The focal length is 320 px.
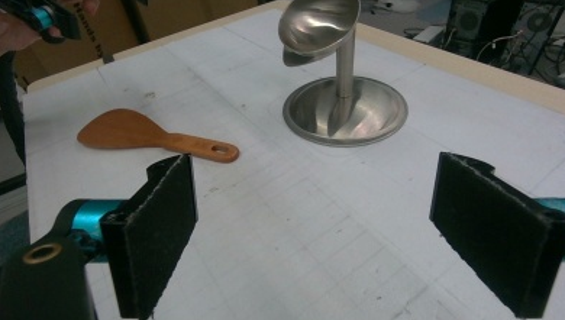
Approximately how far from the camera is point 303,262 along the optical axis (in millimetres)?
241

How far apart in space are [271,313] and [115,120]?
12.49 inches

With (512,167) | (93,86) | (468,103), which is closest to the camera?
(512,167)

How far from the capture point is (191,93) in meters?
0.452

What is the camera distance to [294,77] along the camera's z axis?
452mm

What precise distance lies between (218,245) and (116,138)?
0.691 feet

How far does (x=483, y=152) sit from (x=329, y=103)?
165 mm

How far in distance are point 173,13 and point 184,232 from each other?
6.296ft

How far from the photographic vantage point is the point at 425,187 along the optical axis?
0.281 meters

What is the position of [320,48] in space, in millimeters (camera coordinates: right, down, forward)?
(30, -87, 246)

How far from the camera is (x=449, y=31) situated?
4.863 ft

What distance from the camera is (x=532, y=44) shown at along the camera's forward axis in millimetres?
1362

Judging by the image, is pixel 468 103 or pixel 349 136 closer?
pixel 349 136

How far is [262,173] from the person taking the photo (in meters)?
0.318

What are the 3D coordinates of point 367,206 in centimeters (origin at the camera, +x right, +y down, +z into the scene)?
(7.3, 4.0, 27.3)

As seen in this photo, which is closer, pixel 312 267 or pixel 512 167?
pixel 312 267

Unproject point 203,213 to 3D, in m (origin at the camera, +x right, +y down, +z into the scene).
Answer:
(-0.072, 0.049, 0.288)

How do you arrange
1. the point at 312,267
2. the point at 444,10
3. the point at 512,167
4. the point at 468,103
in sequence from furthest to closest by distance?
the point at 444,10
the point at 468,103
the point at 512,167
the point at 312,267

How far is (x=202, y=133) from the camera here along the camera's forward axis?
37.7 centimetres

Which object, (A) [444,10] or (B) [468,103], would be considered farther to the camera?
(A) [444,10]

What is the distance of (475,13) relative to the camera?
4.435 feet

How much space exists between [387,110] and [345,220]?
0.518 ft

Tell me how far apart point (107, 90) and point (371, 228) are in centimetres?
44.8
